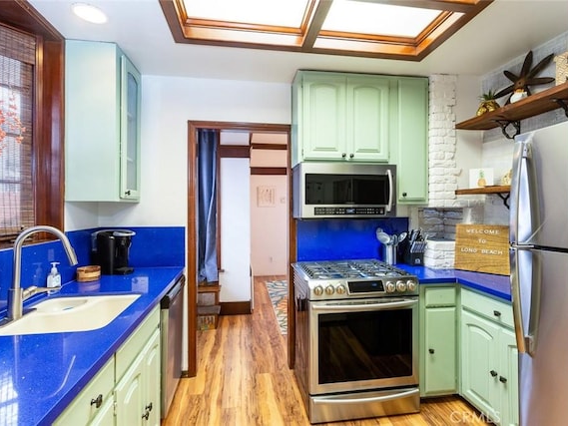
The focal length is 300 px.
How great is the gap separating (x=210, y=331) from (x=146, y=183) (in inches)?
72.7

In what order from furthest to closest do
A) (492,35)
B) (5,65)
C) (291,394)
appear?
(291,394) > (492,35) > (5,65)

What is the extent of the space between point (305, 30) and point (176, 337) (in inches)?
86.6

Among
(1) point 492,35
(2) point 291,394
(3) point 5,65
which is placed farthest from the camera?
(2) point 291,394

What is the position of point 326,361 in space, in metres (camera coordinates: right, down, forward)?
(0.28, 0.96, 1.93)

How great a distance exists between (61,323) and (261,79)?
2113 mm

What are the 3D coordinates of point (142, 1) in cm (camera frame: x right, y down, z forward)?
(-72, -108, 152)

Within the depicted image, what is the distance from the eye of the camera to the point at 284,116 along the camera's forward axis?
2545 mm

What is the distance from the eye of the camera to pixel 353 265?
93.2 inches

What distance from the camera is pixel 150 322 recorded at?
61.8 inches

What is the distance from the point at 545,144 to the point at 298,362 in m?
2.00

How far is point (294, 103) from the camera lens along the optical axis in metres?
2.43

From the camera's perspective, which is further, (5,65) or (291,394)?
(291,394)

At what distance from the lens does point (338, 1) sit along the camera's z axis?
64.4 inches

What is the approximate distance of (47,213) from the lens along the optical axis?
1824 mm

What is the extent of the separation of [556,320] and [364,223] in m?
1.55

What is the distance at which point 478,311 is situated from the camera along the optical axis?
1.91 meters

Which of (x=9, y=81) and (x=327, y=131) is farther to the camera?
(x=327, y=131)

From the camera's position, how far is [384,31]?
6.52 ft

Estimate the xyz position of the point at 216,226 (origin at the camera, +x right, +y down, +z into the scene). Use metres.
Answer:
(-0.86, 0.18, 3.76)

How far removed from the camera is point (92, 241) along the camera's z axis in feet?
7.21

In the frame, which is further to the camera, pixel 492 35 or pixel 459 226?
pixel 459 226

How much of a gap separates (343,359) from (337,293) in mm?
438
